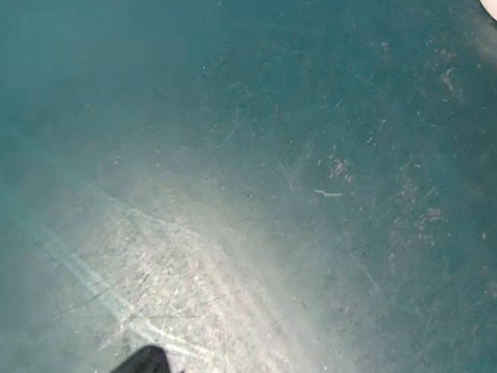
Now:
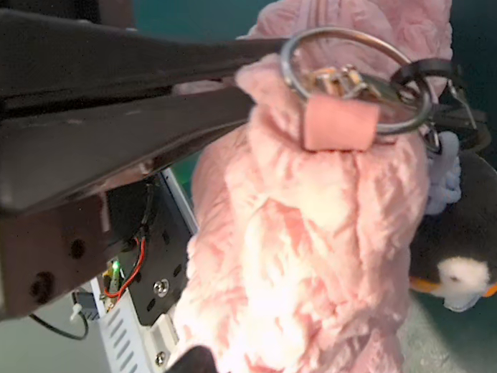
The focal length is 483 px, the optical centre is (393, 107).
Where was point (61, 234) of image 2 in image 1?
moved
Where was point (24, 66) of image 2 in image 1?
moved
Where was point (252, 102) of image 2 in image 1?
out of view
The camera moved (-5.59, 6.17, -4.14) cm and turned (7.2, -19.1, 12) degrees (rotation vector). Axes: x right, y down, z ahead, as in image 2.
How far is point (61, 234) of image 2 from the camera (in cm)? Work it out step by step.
In image 1: it moved, so can't triangulate
Depth by eye ≈ 13.3 cm
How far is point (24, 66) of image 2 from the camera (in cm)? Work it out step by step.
In image 1: it moved, so can't triangulate
Depth by eye ≈ 11.5 cm
